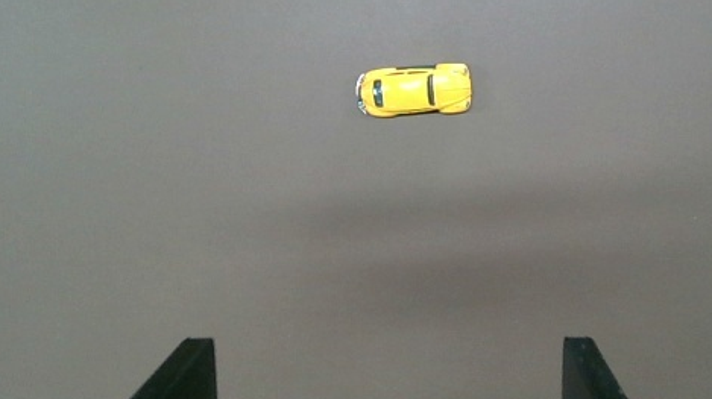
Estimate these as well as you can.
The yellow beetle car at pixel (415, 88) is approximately 1.7 inches in width.
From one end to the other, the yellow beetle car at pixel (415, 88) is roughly 4.3 inches.
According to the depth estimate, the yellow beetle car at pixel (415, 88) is 21.4 inches from the camera.
